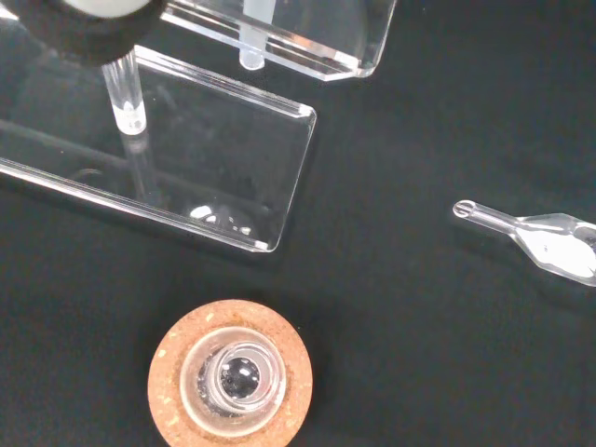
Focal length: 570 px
**Question:** depth of pixel x=321, y=329
Report lengths in inches. No need to be exact. Just the number.
**Answer:** 12

**Question:** How far does pixel x=312, y=119 lie from the point of view of this shot (inches)? No need to be exact. Just the number.
**Answer:** 14

**Question:** Now find how far pixel x=338, y=129 is from pixel x=395, y=292. Report lengths in inches. No need to be exact. Just the number.
**Answer:** 4

**Question:** distance from camera to pixel x=16, y=240 (inches)? No need to be exact. Just the number.
**Answer:** 12

**Question:** ok so pixel x=171, y=358 and pixel x=155, y=66, which one is further away from the camera in this shot
**Answer:** pixel x=155, y=66

**Question:** Distance between pixel x=321, y=329 and pixel x=312, y=119 please
Report lengths in inches. No need to be exact. Just the number.
**Answer:** 5

